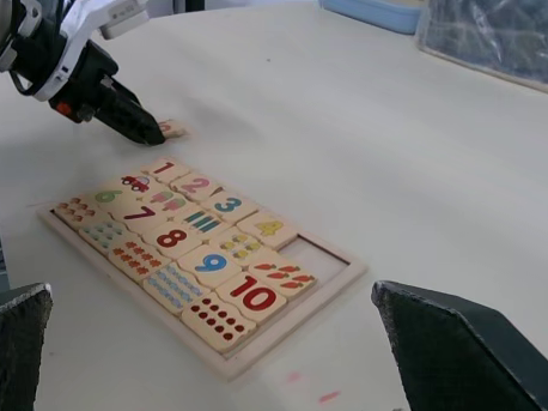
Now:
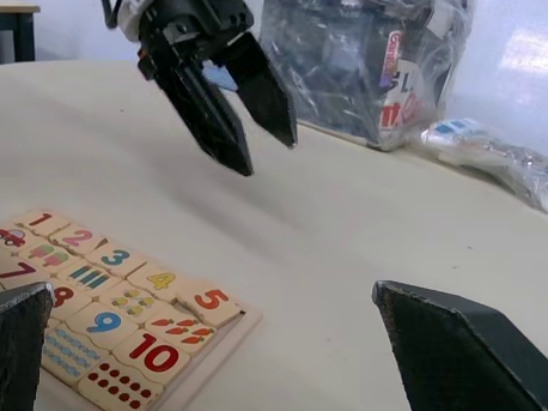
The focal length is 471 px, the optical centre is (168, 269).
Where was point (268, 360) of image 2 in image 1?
[368, 313]
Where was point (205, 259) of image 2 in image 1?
[322, 211]
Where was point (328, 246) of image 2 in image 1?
[469, 203]
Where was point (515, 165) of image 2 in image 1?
out of view
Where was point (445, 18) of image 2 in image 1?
out of view
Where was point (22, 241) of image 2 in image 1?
[146, 187]
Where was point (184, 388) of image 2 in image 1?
[274, 329]
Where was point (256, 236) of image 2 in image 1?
[384, 190]
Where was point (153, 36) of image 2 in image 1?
moved
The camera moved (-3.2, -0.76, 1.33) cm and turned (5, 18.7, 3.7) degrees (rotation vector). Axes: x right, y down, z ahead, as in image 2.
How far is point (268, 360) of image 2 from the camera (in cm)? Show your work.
In image 1: (368, 313)
Lens distortion: small
Without the rotation = (368, 313) rotated by (-5, -18.7, -3.7) degrees = (208, 343)
Shift in x = 208 − 268 = -60 px
Pixels from centre = 208 − 168 = 40 px
Depth = (focal length × move right − pixels from centre × move ahead) / shift = (471 × (-3.2) − 40 × 1.33) / (-60) = (-1507.2 − 53.2) / (-60) = -1560.4 / (-60) = 26.0 cm
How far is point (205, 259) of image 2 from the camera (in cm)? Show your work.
In image 1: (322, 211)
Lens distortion: small
Without the rotation = (322, 211) rotated by (-5, -18.7, -3.7) degrees = (160, 250)
Shift in x = 160 − 205 = -45 px
Pixels from centre = 160 − 168 = -8 px
Depth = (focal length × move right − pixels from centre × move ahead) / shift = (471 × (-3.2) − (-8) × 1.33) / (-45) = (-1507.2 − (-10.64)) / (-45) = -1496.56 / (-45) = 33.3 cm
